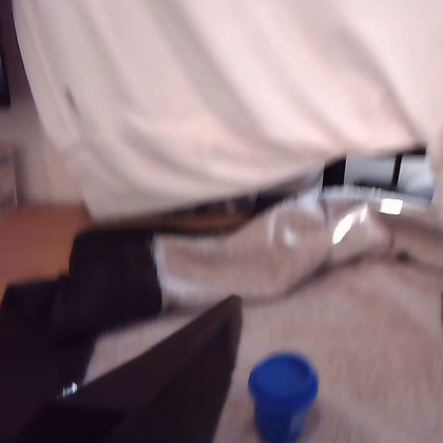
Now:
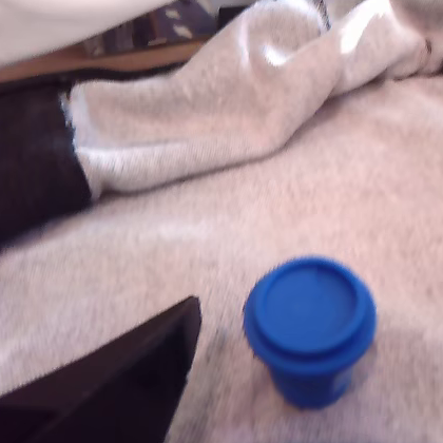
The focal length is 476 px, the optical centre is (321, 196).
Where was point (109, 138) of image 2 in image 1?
[176, 275]
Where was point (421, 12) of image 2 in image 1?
[389, 221]
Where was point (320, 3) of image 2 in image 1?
[323, 207]
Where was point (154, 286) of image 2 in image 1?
hidden
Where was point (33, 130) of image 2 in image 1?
[134, 263]
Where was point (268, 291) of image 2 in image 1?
[264, 364]
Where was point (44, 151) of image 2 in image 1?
[141, 277]
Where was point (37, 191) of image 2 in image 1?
[133, 301]
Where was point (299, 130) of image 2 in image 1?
[297, 286]
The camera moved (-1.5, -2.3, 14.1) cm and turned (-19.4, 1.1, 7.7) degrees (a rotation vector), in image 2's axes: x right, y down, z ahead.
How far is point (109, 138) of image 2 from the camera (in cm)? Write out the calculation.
Same point in image 1: (176, 275)
Lens distortion: small
Without the rotation = (176, 275) rotated by (19.4, -1.1, -7.7) degrees = (168, 132)
Disparity in x = 168 - 109 = 59 px
Pixels from centre = 168 - 321 = -153 px
Depth = (focal length * move right - pixels from centre * move ahead) / disparity = (476 * (-1.5) - (-153) * 14.1) / 59 = (-714 - (-2157.3)) / 59 = 1443.3 / 59 = 24.5 cm
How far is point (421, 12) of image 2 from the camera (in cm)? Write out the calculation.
Same point in image 1: (389, 221)
Lens distortion: small
Without the rotation = (389, 221) rotated by (19.4, -1.1, -7.7) degrees = (374, 47)
Disparity in x = 374 - 421 = -47 px
Pixels from centre = 374 - 321 = 53 px
Depth = (focal length * move right - pixels from centre * move ahead) / disparity = (476 * (-1.5) - 53 * 14.1) / (-47) = (-714 - 747.3) / (-47) = -1461.3 / (-47) = 31.1 cm
